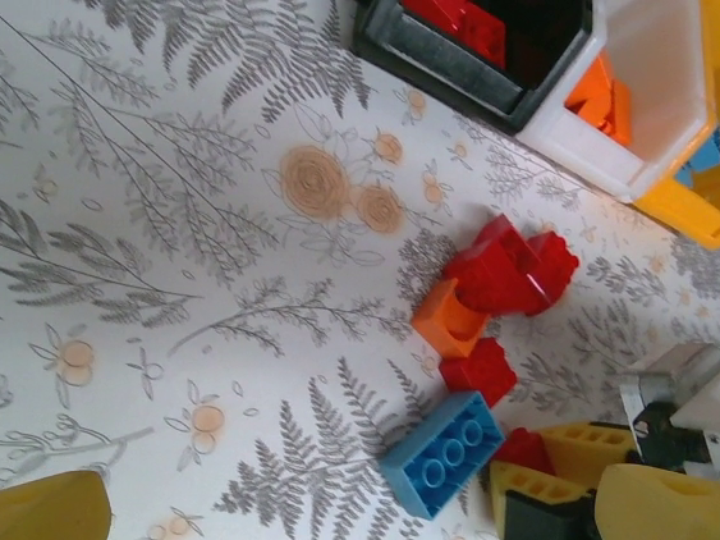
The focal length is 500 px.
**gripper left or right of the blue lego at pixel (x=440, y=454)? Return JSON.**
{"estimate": "left"}

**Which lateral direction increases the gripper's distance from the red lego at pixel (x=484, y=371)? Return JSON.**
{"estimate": "left"}

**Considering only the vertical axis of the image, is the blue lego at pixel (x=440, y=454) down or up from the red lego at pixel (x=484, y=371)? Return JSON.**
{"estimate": "down"}

